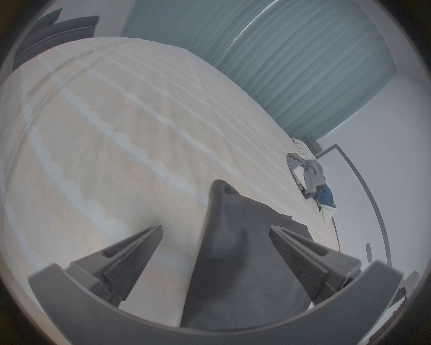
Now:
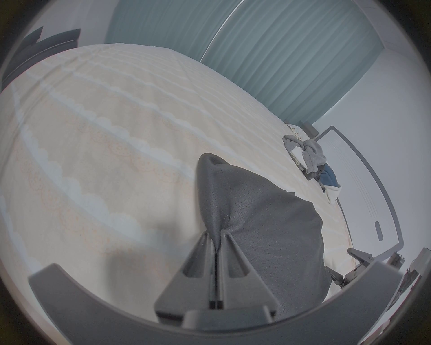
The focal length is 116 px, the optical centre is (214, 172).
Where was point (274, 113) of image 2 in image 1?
[281, 125]
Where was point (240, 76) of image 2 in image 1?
[252, 84]
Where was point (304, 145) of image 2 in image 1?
[306, 165]
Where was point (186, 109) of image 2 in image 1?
[201, 128]
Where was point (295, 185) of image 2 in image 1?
[293, 206]
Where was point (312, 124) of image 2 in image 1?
[317, 140]
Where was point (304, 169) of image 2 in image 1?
[303, 188]
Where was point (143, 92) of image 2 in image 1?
[160, 104]
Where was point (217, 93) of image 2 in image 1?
[229, 105]
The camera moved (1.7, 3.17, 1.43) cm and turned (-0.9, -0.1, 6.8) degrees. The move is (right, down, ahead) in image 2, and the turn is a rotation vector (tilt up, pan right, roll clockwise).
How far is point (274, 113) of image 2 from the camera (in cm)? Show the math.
In image 1: (281, 125)
Lens distortion: too large to triangulate
Depth by eye ≈ 137.2 cm
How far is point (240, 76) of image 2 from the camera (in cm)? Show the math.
In image 1: (252, 84)
Lens distortion: too large to triangulate
Depth by eye ≈ 108.9 cm
